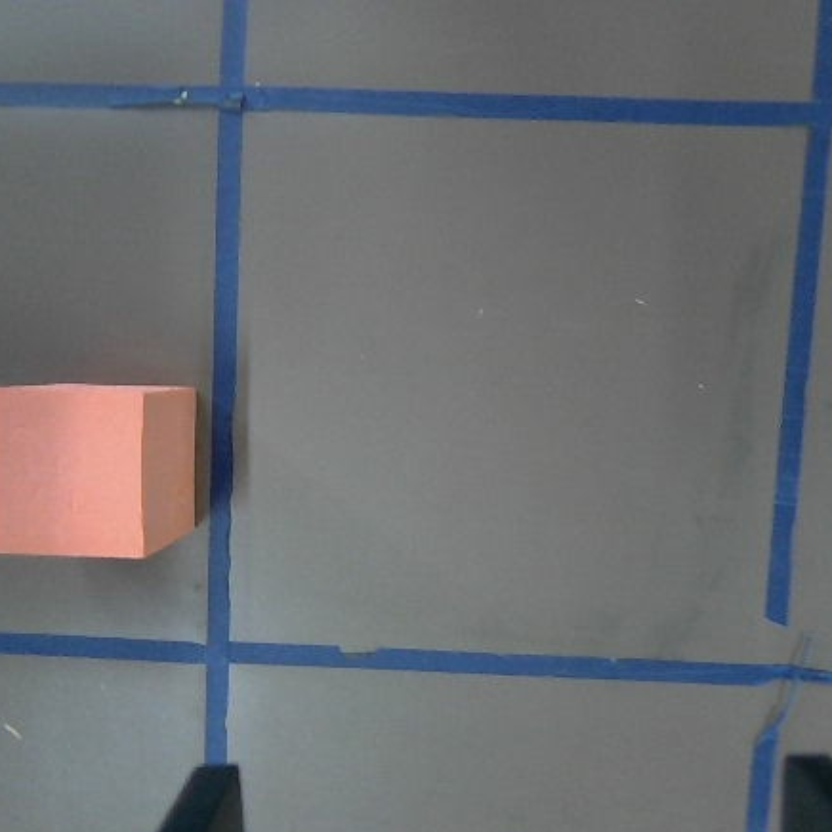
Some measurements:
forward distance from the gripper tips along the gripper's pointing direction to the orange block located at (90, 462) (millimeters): 174
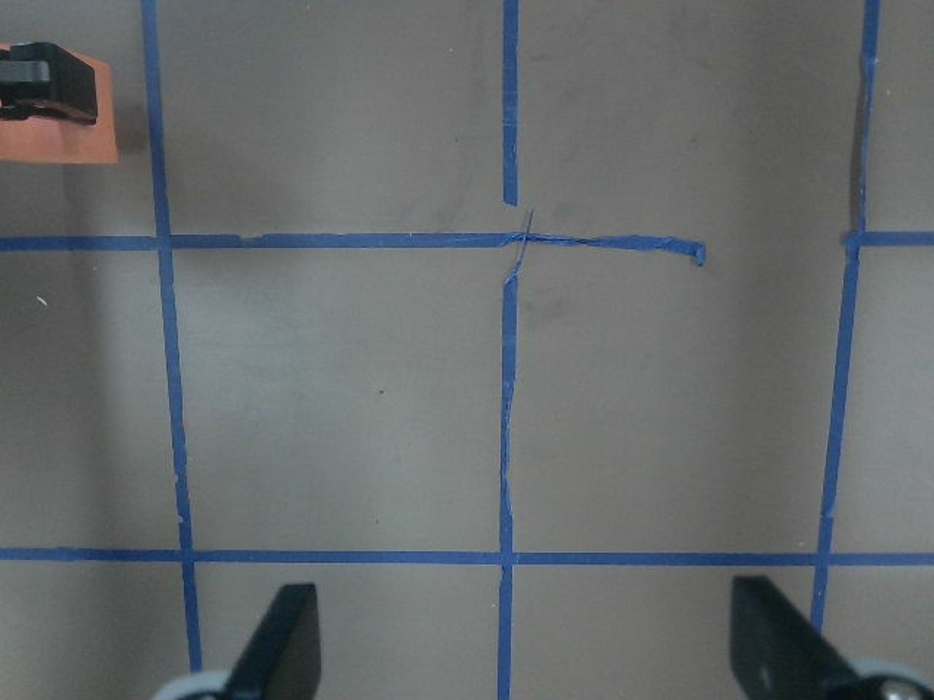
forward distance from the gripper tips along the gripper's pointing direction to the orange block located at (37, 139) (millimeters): 264
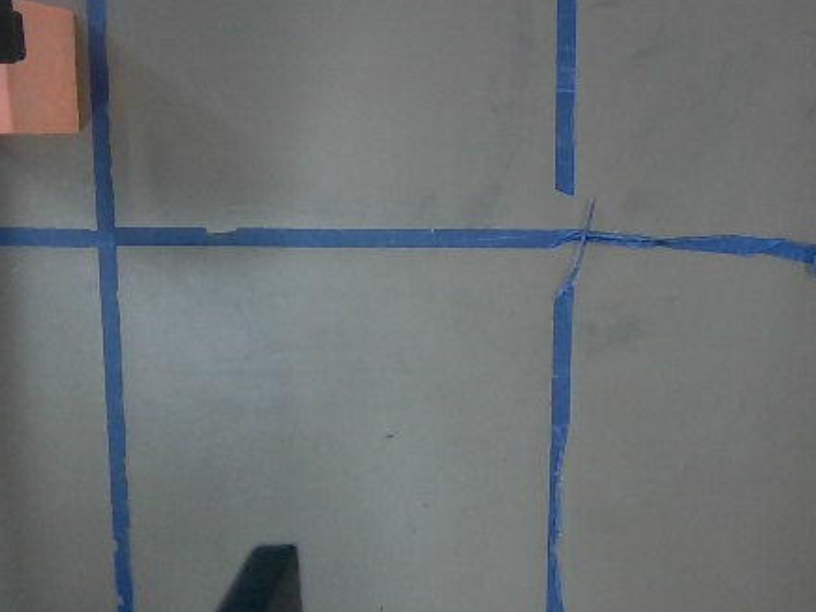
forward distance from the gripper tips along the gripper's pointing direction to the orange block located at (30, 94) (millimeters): 269
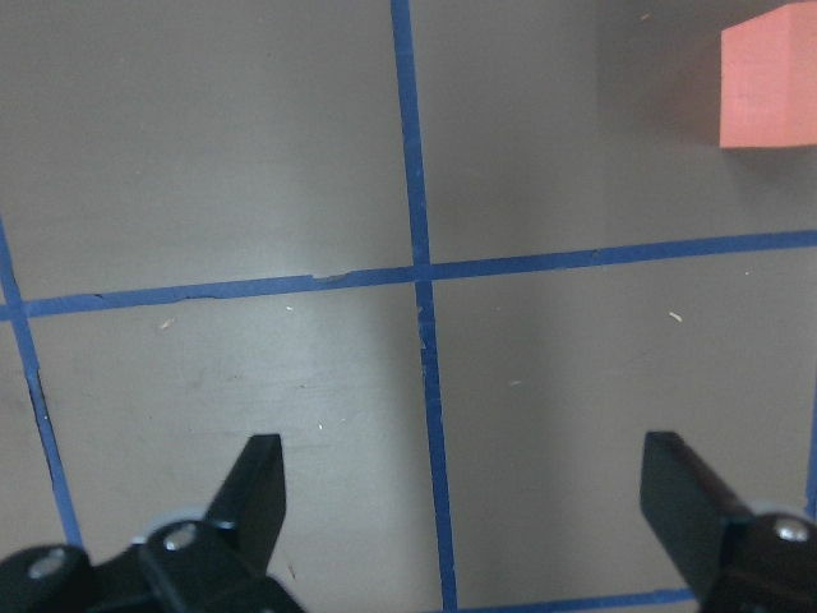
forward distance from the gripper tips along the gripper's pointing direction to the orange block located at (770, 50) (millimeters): 155
